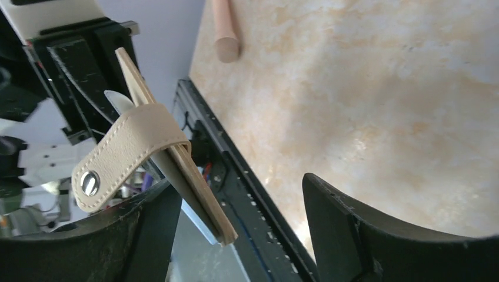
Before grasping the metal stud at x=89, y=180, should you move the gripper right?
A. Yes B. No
B
